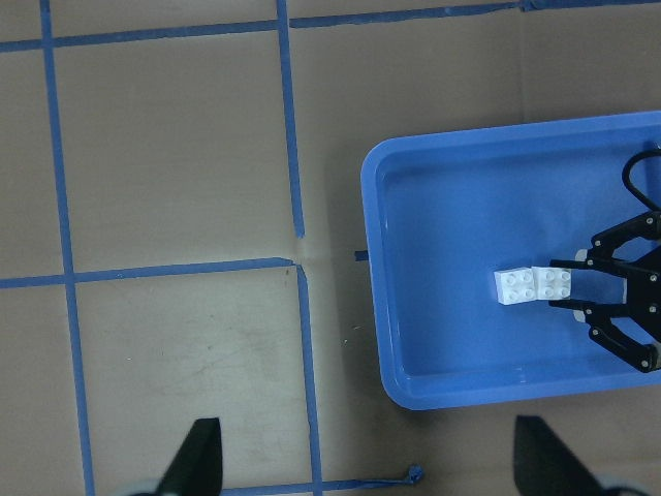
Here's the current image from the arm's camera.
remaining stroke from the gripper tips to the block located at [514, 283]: 31.4 cm
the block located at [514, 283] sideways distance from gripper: Right by 16.7 cm
